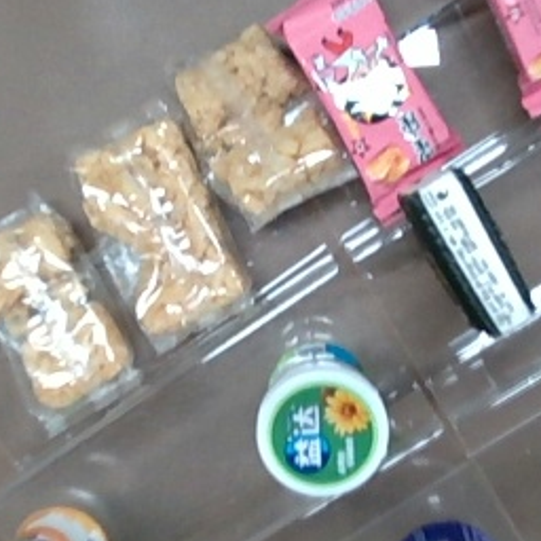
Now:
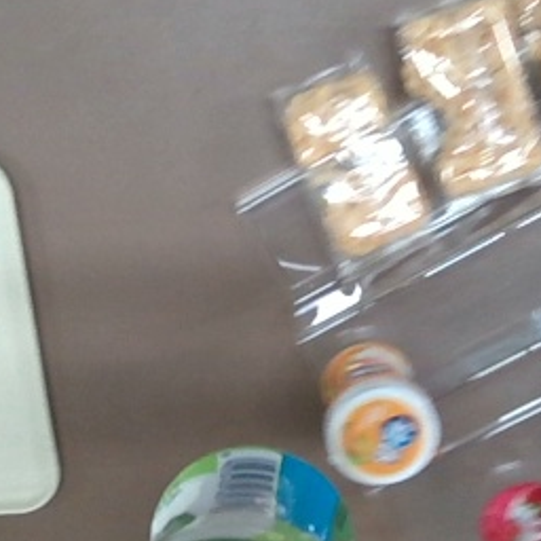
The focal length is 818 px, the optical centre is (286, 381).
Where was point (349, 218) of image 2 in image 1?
[41, 369]
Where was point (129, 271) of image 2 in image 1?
out of view
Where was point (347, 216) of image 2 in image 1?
[39, 367]
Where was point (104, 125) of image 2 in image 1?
out of view
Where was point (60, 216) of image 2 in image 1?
out of view
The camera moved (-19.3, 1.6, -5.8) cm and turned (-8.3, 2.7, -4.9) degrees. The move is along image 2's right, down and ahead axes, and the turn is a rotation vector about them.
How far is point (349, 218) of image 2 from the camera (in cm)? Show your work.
Match in image 1: (41, 369)
Lens distortion: small
Corrected for the turn = (41, 369) rotated by (8.3, -2.7, 4.9) degrees = (2, 225)
Shift in x = 2 - 349 = -347 px
Pixels from centre = 2 - 286 = -284 px
Depth = (focal length × move right - pixels from centre × move ahead) / shift = (818 × (-19.3) - (-284) × (-5.8)) / (-347) = (-15787.4 - 1647.2) / (-347) = -17434.6 / (-347) = 50.2 cm
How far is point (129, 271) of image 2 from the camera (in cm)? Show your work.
Match in image 1: out of view, so can't triangulate
Estimated depth ≈ 56.7 cm
